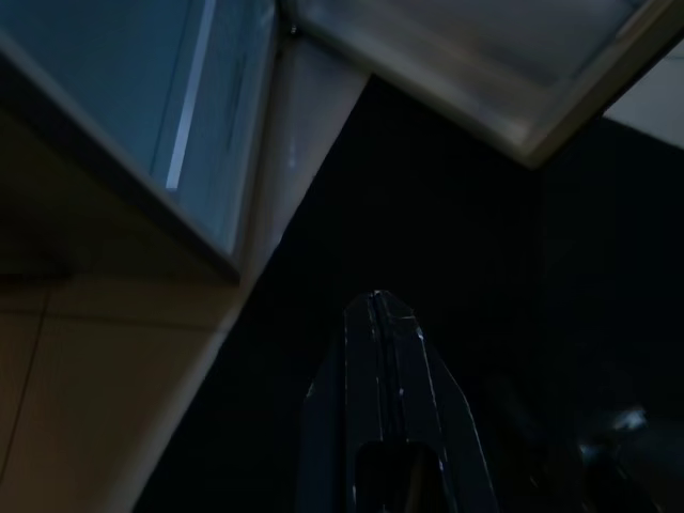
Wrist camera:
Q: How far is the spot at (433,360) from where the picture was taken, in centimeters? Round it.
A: 8 centimeters
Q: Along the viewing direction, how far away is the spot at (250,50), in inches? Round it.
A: 27 inches
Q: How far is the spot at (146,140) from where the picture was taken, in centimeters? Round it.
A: 43 centimeters
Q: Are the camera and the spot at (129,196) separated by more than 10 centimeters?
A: yes
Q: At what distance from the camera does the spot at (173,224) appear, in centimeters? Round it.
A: 43 centimeters
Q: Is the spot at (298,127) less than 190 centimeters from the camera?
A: yes
